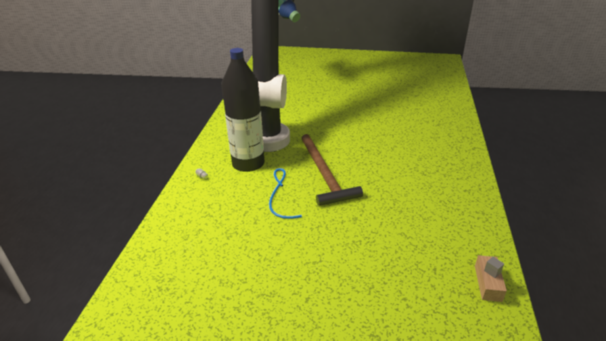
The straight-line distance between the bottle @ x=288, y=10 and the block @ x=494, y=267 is 0.90 m.
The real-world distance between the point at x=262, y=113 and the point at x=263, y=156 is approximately 0.12 m.
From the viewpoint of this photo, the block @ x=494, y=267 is 0.85 m away.
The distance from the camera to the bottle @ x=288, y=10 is 1.34 m.
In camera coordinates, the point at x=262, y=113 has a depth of 1.22 m.
